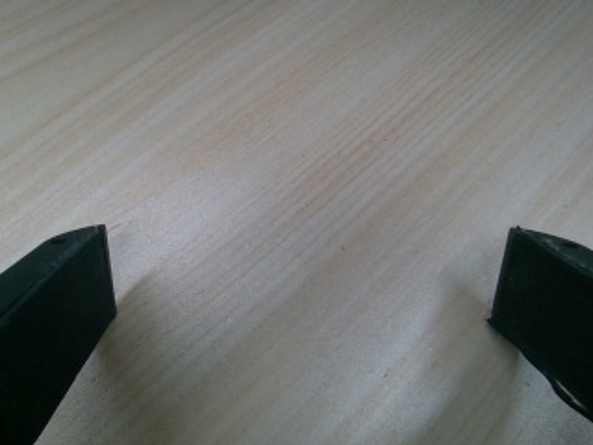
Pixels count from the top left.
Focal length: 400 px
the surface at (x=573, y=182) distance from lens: 0.122m.
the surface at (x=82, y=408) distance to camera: 0.088m.
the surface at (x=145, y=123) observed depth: 0.123m.
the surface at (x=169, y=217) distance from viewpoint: 0.110m.
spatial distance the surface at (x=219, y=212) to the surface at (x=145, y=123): 0.040m.
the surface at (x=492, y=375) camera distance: 0.097m.
